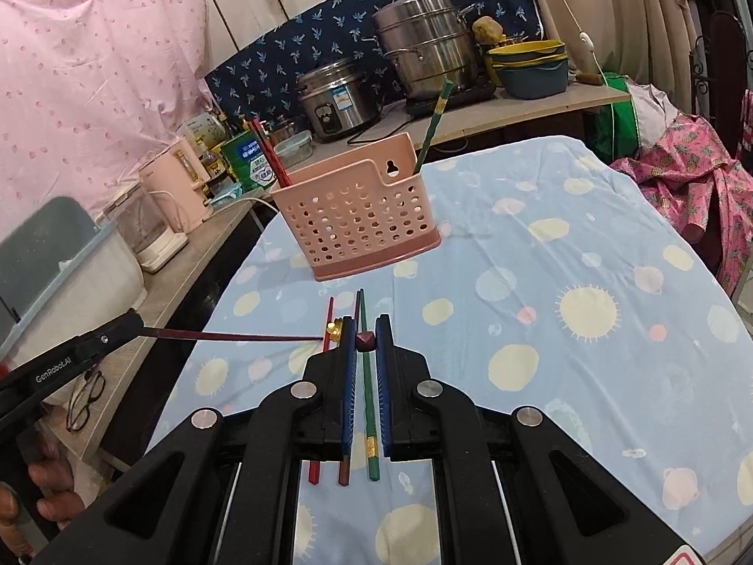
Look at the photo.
(1) Suppose scene points in front of the lens get negative z values. Which object's z is the maximum of the two, the green chopstick at (423,150) or the dark red chopstick at (314,471)?
Solution: the dark red chopstick
(2) Using the usual image convention with the origin at the top-left corner, which has a smaller row index: the green chopstick at (423,150) or the dark red chopstick at (314,471)?
Solution: the green chopstick
(3) If depth keying removed only the more distant of the dark red chopstick at (314,471) and the green chopstick at (423,150), would the green chopstick at (423,150) stay in the picture?
Solution: no
